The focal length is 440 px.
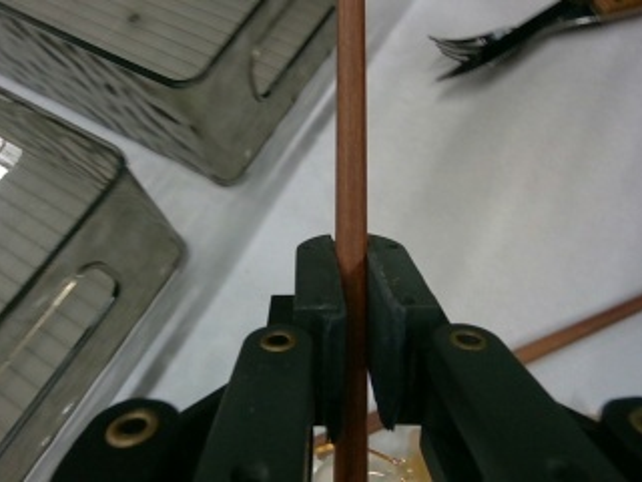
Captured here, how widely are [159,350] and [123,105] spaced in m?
0.12

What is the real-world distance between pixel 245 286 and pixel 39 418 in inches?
3.81

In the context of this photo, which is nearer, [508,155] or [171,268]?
[171,268]

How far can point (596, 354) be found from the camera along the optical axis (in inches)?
7.44

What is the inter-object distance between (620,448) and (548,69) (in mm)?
252

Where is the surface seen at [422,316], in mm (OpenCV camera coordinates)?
(17, 13, 76)

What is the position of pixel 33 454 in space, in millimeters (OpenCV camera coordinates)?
(-116, 86, 172)

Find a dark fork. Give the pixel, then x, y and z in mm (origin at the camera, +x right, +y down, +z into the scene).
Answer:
[496, 39], at (102, -117, 255)

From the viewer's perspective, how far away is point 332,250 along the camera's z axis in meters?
0.10

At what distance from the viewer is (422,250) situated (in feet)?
0.69

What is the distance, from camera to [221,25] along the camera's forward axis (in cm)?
27.5

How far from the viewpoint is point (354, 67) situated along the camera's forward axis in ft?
0.37

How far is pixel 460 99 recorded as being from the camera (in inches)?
9.70

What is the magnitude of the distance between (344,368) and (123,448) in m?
0.04

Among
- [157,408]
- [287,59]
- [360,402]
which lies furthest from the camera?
[287,59]

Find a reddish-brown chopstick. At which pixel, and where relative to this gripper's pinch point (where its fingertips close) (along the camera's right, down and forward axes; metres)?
(350, 121), offset (0.000, -0.037, -0.006)

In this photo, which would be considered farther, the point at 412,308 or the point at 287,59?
the point at 287,59

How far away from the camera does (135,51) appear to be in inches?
10.55

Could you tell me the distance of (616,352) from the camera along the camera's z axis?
189 mm
